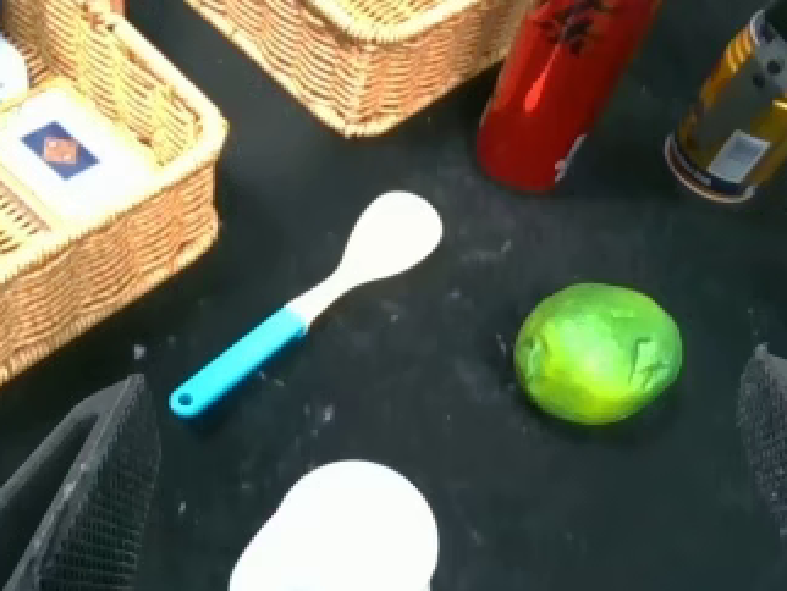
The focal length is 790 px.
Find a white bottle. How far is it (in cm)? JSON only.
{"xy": [326, 589], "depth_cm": 18.3}
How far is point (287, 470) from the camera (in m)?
0.35
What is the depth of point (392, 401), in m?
0.38
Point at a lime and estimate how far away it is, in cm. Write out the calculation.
Pixel: (602, 350)
Endpoints: (539, 409), (650, 299)
Size in the image = sqrt((650 - 539)^2 + (409 - 299)^2) = 156 px
Real size: about 7.1 cm
Depth = focal length * real size / size in the image = 790 * 7.1 / 156 = 36.0 cm
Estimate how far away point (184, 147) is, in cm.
36.8
